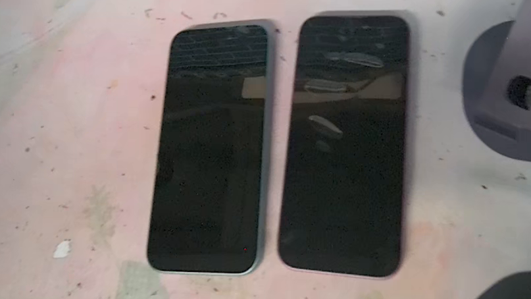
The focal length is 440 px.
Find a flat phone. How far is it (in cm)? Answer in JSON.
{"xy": [344, 145], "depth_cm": 26.3}
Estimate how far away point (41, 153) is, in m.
0.31
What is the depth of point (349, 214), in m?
0.25
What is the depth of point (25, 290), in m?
0.28
